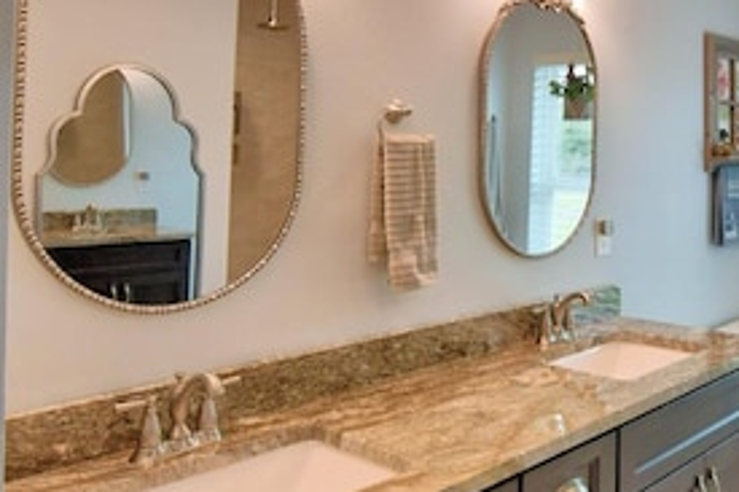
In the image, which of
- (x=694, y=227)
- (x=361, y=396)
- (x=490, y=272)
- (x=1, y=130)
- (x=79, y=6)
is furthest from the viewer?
(x=694, y=227)

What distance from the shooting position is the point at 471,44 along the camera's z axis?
2.05 meters

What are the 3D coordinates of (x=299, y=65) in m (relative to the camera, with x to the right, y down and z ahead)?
(-0.14, -0.39, 1.72)

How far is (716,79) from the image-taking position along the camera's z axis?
2.86 meters

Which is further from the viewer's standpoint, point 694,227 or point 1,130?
point 694,227

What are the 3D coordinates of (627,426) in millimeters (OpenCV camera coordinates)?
(558, 388, 1643)

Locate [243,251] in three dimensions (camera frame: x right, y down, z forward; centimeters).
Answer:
(-24, 0, 169)

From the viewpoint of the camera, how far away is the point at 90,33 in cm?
149

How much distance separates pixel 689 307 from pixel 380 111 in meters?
1.66

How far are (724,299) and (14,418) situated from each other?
8.43 feet

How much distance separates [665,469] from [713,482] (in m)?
0.26

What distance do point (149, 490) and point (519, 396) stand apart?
2.43ft

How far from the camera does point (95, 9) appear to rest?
149cm

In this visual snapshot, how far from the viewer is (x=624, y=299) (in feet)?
8.52

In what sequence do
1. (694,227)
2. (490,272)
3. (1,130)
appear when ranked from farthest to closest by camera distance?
(694,227)
(490,272)
(1,130)

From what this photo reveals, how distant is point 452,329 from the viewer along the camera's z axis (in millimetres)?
2065

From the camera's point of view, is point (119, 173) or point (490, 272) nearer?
point (119, 173)

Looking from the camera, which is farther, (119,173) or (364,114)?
(364,114)

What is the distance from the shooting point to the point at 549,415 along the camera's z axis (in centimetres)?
161

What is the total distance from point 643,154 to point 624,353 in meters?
0.77

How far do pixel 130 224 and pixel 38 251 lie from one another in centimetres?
15

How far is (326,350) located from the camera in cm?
182

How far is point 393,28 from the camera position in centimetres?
188
